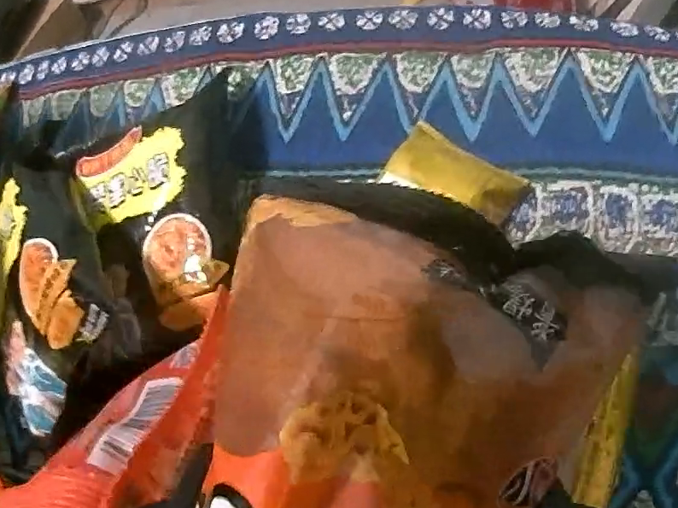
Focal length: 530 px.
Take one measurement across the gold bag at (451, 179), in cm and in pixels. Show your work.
True span ≈ 4.2 cm
Edge pixels: (397, 148), (511, 214)
Span in the image = √((511 − 397)² + (214 − 148)²) = 132 px
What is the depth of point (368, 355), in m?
0.074
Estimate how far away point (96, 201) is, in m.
0.168
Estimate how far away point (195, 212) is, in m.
0.160
